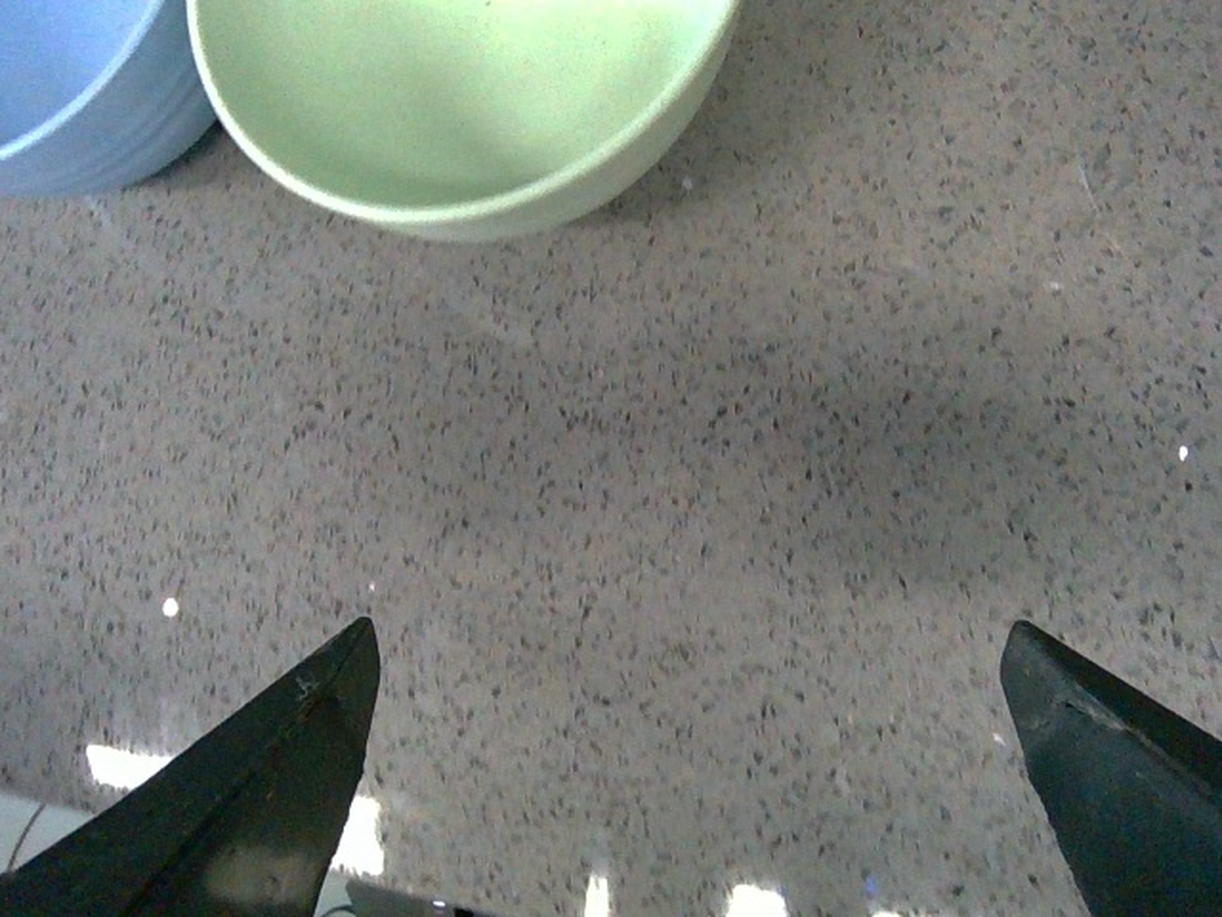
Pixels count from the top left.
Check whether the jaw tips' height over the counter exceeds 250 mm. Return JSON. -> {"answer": false}
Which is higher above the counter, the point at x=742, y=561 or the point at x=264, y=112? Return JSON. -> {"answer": "point at x=264, y=112"}
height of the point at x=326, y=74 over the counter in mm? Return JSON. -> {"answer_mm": 25}
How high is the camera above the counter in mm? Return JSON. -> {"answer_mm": 201}
